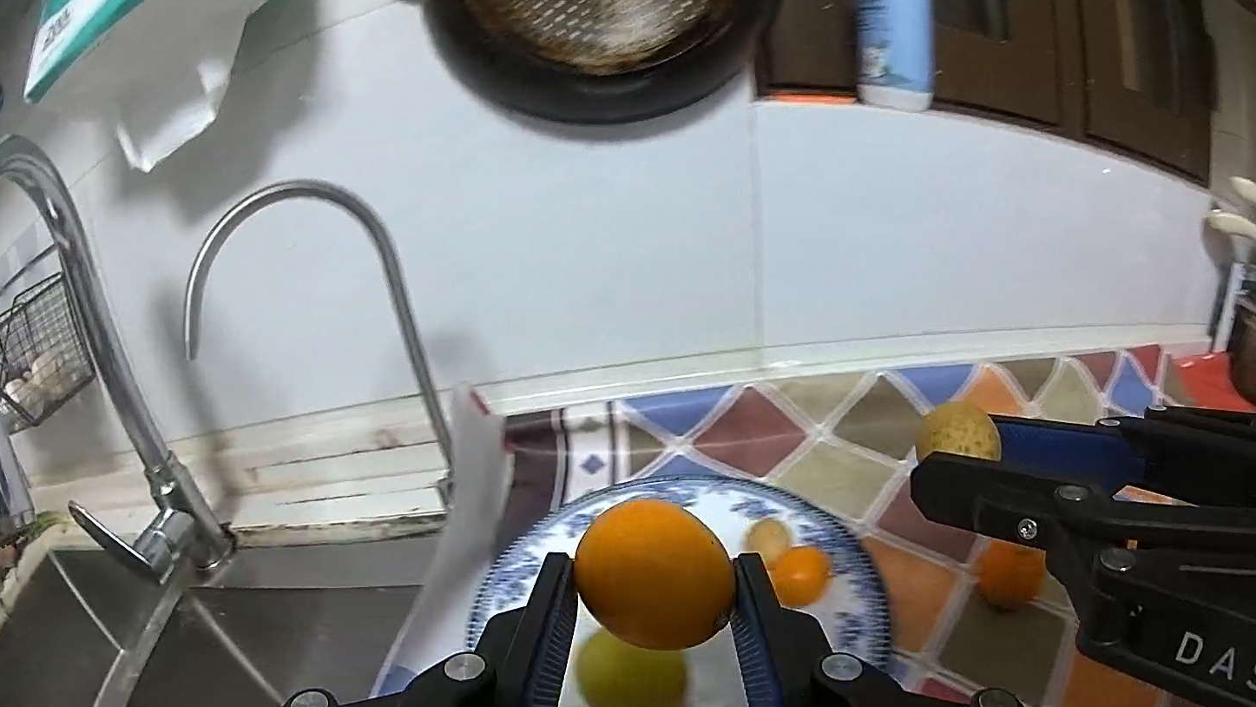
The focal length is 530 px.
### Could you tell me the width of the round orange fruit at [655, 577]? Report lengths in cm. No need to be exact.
4 centimeters

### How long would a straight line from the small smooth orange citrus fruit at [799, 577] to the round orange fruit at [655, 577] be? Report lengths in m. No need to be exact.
0.18 meters

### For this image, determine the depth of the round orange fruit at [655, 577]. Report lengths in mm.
104 millimeters

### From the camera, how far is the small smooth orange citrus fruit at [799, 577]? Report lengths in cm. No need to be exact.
26 centimeters

